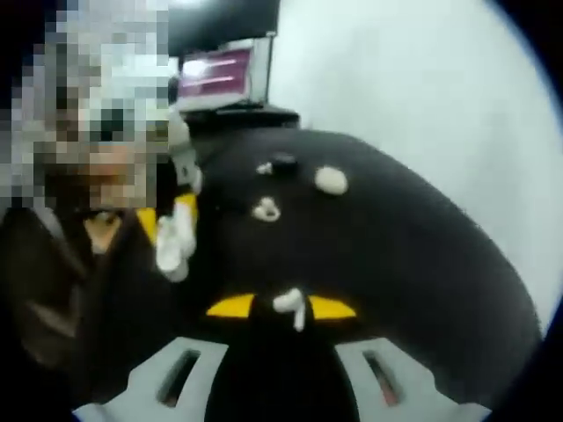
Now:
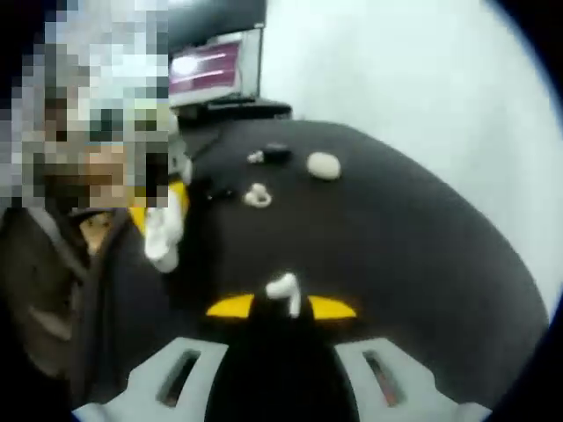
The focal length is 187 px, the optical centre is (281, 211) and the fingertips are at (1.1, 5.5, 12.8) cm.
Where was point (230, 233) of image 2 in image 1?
[239, 245]
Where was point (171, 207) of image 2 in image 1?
[182, 218]
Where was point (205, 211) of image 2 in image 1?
[215, 221]
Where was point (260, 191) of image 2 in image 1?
[269, 205]
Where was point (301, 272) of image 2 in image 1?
[306, 285]
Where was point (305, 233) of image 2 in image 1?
[312, 249]
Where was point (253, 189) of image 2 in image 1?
[262, 203]
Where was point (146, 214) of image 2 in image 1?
[157, 223]
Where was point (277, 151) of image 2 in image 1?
[286, 164]
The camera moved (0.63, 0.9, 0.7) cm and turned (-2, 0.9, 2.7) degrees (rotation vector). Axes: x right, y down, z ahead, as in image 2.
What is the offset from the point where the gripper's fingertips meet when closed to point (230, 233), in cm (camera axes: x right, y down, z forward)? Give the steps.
Match in image 1: (239, 245)
Lens distortion: small
With the camera's turn undone = (239, 245) rotated by (2, -0.9, -2.7) degrees = (238, 240)
Shift in x = 238 − 230 = 8 px, too small to triangulate
Depth ≈ 17.7 cm
Right of the camera = (x − centre x) × depth ÷ focal length = (230 − 281) × 17.7 ÷ 187 = -4.8 cm
Down from the camera = (y − centre y) × depth ÷ focal length = (233 − 211) × 17.7 ÷ 187 = 2.1 cm
Offset = (right, down, depth) − fingertips = (-4.8, 2.1, 17.7) − (1.1, 5.5, 12.8) = (-5.9, -3.4, 4.9) cm
Is that point where the fingertips would close? no
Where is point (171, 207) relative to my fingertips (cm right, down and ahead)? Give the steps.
Match in image 1: (182, 218)
Lens distortion: too large to triangulate
Depth ≈ 13.4 cm
Right of the camera ≈ -9.0 cm
Down from the camera ≈ -0.4 cm
Offset = (right, down, depth) − fingertips = (-9.0, -0.4, 13.4) − (1.1, 5.5, 12.8) = (-10.1, -5.9, 0.6) cm
Is that point where the fingertips would close? no
